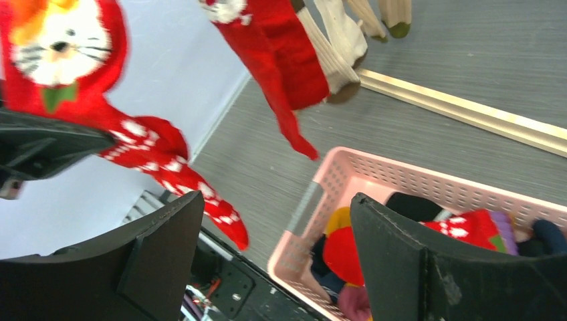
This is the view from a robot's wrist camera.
Which way, right or left, is the wrong direction to pan the camera to centre the red sock seen at (x=61, y=73)?
right
In the camera view, which side of the red sock seen at (x=61, y=73), right or left, faces toward the gripper?
right
